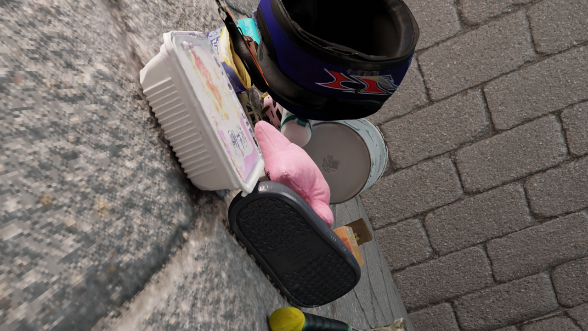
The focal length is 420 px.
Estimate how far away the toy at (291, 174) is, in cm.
63.6
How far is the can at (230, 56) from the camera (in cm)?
67.3
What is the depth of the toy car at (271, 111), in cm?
93.8
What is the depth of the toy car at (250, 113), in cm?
70.3
